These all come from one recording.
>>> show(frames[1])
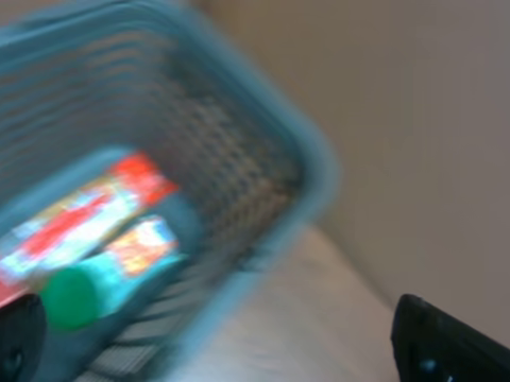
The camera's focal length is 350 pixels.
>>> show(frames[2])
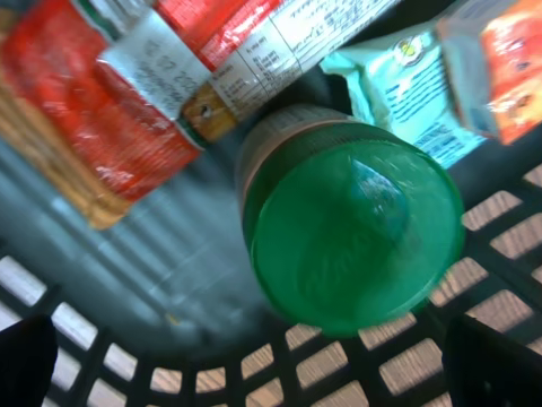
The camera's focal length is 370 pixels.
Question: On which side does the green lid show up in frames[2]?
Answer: right

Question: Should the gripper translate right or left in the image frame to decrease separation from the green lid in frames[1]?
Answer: left

